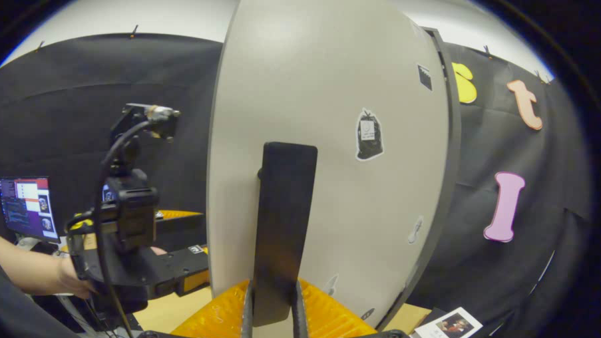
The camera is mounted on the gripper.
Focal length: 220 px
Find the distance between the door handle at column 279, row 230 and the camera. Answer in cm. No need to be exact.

It's roughly 11 cm from the lens.

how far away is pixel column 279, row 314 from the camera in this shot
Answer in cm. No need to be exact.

About 11 cm.

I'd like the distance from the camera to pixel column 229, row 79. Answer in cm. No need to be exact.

About 11 cm.

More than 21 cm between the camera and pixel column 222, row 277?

No.

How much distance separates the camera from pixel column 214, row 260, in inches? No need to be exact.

Approximately 4 in.

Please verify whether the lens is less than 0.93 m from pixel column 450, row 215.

Yes.

